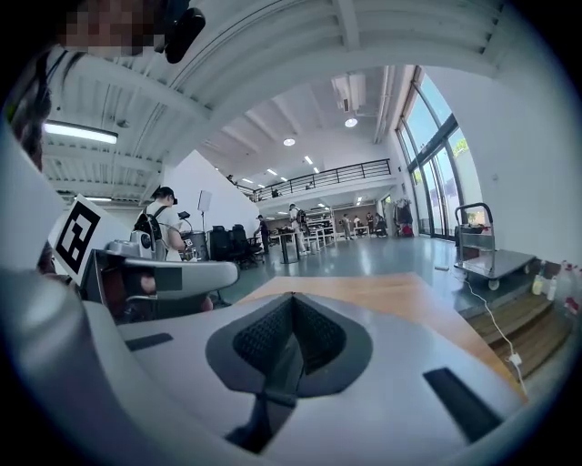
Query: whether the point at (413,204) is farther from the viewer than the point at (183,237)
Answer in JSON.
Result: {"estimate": true}
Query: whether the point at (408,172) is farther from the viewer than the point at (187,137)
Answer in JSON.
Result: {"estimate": true}
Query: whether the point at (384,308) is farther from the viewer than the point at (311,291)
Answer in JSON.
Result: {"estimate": false}
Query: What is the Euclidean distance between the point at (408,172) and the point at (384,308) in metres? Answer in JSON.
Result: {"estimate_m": 5.90}
